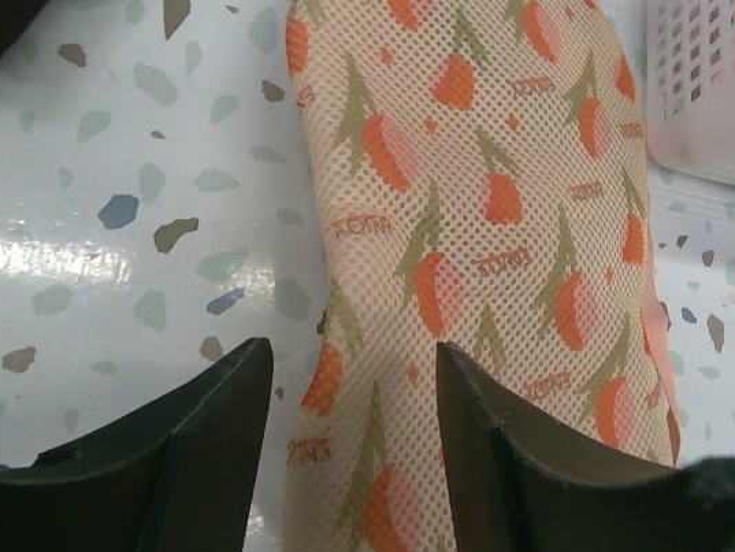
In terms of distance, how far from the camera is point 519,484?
67 mm

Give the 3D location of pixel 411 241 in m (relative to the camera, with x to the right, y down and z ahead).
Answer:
(0.015, -0.011, 0.176)

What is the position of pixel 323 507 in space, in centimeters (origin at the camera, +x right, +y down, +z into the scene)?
(-1.2, 6.6, 15.3)

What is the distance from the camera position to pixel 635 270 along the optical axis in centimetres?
22.0

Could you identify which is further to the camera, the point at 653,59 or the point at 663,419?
the point at 653,59

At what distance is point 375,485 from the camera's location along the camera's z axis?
158 mm

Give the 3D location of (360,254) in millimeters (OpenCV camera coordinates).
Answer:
(-2, -7, 168)

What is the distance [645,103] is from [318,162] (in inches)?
8.52

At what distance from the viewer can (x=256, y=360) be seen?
0.13 m

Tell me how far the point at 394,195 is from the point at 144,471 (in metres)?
0.12

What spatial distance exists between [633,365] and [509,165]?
0.09 m

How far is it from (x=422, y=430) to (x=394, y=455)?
0.01 m

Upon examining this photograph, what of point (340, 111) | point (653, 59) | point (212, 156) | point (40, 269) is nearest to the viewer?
point (340, 111)

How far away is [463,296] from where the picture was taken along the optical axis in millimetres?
181

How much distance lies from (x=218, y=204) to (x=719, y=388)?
277 mm

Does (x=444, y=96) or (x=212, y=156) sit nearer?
(x=444, y=96)

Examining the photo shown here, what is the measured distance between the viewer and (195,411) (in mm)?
94

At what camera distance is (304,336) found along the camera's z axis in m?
0.22

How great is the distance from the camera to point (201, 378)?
0.11 m

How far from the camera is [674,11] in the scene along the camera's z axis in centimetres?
26.5

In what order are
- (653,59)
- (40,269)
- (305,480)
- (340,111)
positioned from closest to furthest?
(305,480)
(340,111)
(40,269)
(653,59)

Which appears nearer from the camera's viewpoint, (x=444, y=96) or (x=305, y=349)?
(x=444, y=96)

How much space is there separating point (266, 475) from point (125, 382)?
0.07 metres
